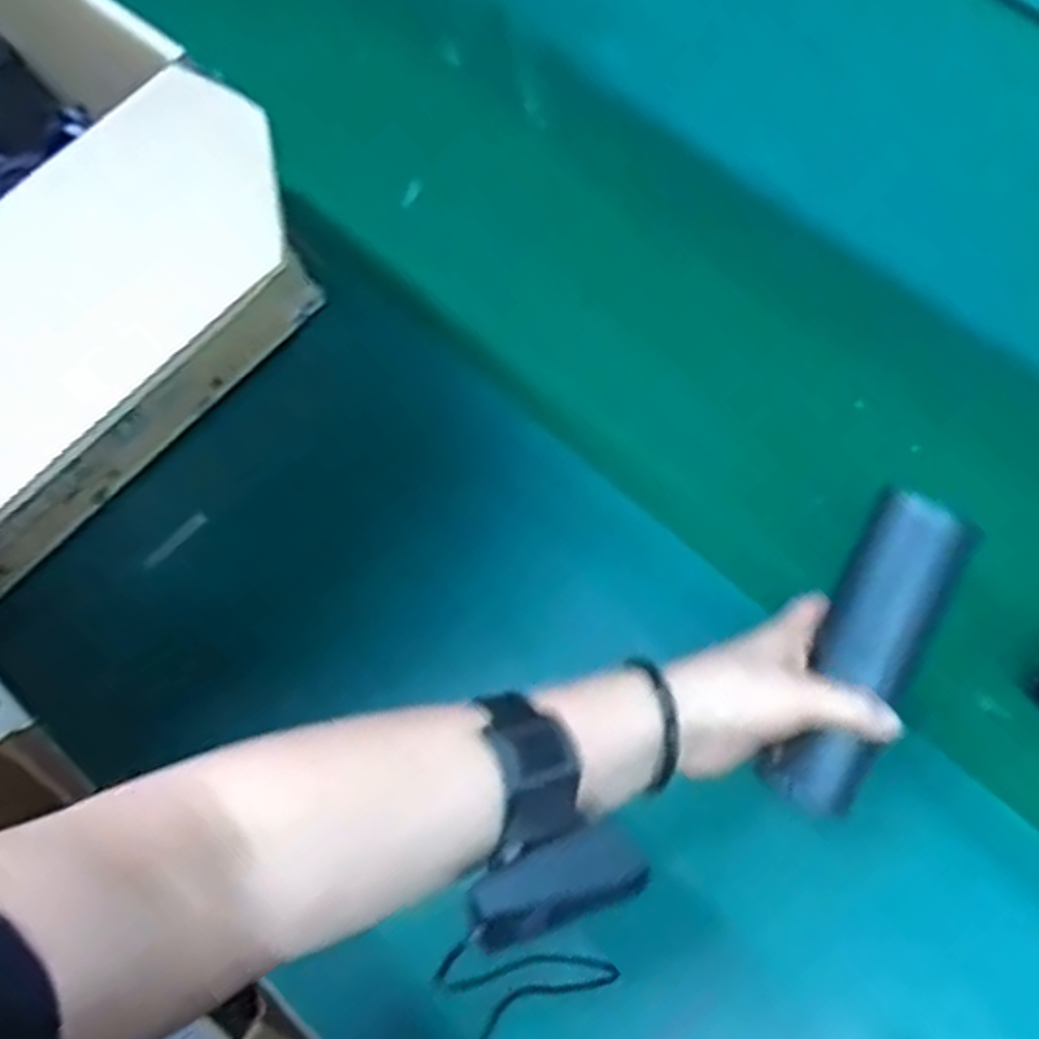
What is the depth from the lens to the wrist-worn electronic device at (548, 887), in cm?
42.6
